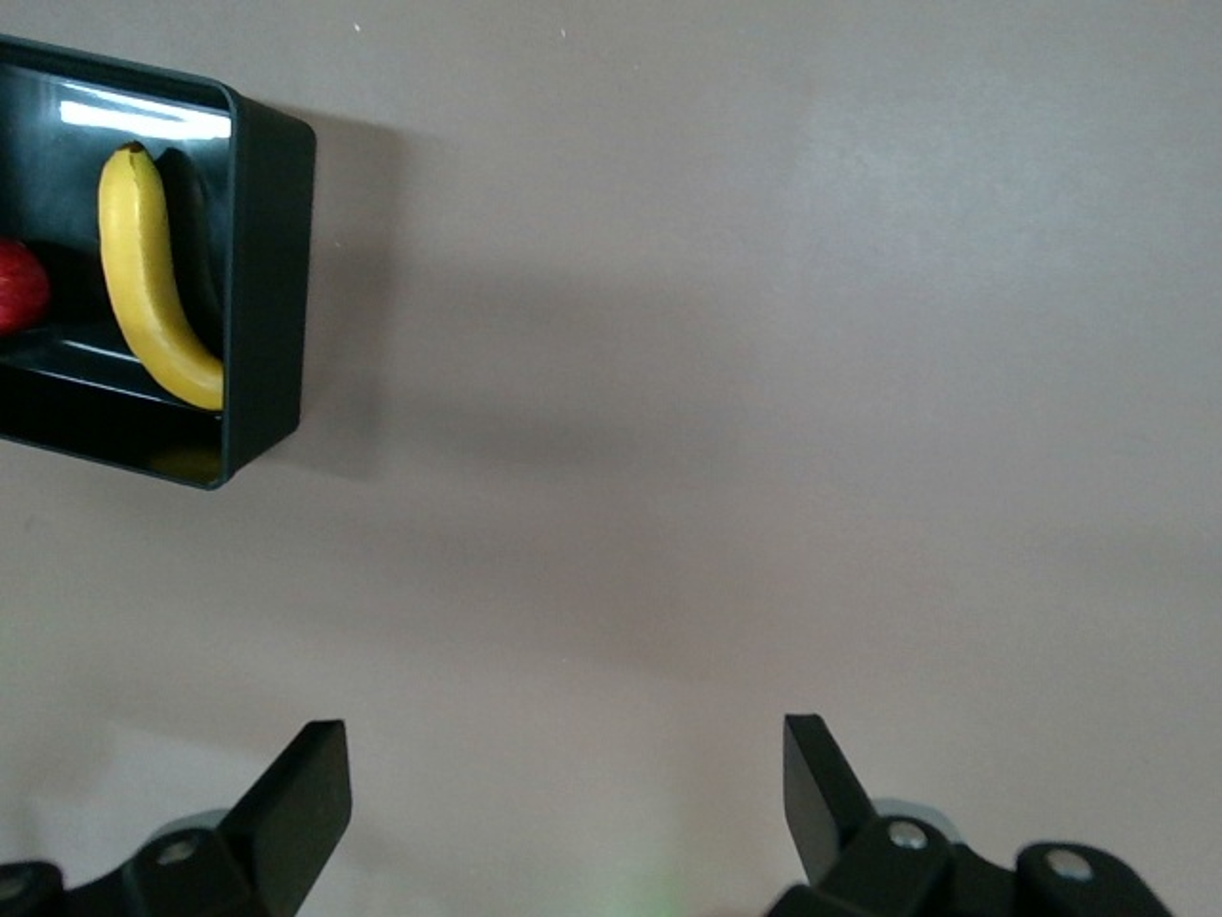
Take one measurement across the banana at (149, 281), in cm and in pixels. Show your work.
Actual size ≈ 16.6 cm
Edges: (108, 158), (189, 401)
Apparent size = sqrt((189 - 108)^2 + (401 - 158)^2) = 256 px
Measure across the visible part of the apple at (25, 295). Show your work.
Actual size ≈ 5.7 cm
Edges: (25, 247), (25, 327)
Apparent size = 327 - 247 = 80 px
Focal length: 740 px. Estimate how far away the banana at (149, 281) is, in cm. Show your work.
Depth = focal length * actual size / apparent size = 740 * 16.6 / 256 = 48.0 cm
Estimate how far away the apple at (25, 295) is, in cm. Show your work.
Depth = focal length * actual size / apparent size = 740 * 5.7 / 80 = 52.7 cm
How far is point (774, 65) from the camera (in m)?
0.438
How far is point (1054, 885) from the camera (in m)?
0.091
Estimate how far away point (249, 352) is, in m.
0.463
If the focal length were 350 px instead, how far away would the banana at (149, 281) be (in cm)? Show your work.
Depth = focal length * actual size / apparent size = 350 * 16.6 / 256 = 22.7 cm
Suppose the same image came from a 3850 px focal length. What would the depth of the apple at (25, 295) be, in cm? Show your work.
Depth = focal length * actual size / apparent size = 3850 * 5.7 / 80 = 274.3 cm
